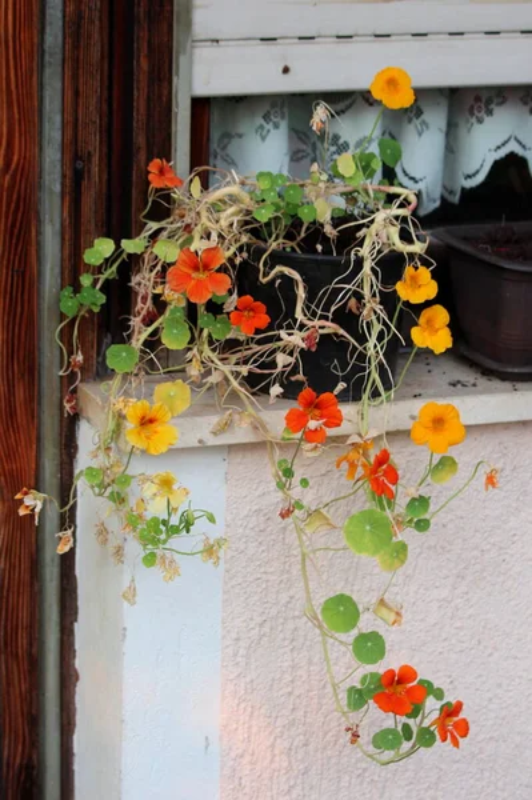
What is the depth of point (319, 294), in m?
2.074
